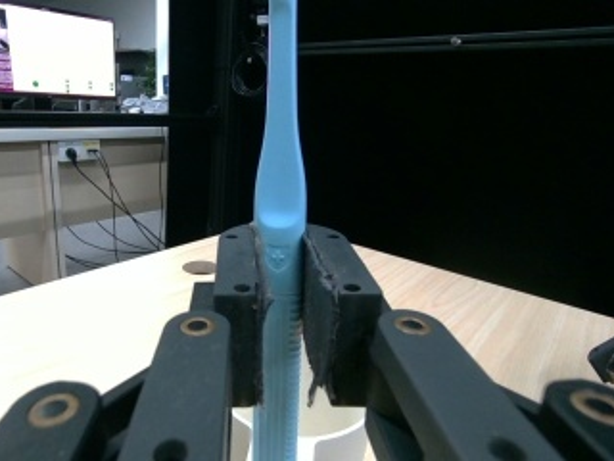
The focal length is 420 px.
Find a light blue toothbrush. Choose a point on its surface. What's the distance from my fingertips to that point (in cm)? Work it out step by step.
Where the fingertips would meet: pixel (281, 258), depth: about 11.4 cm
Light blue toothbrush: pixel (281, 219), depth: about 9.5 cm
Ahead = object depth - fingertip depth = 9.5 - 11.4 = -1.9 cm
Right of the fingertips: about -0.2 cm
Down from the fingertips: about -1.0 cm
Straight-line distance = sqrt(ahead^2 + right^2 + down^2) = sqrt((-1.9)^2 + (-0.2)^2 + (-1.0)^2) = 2.2 cm
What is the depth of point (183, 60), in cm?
124.7
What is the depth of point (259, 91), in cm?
121.2
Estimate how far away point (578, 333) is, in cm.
43.0
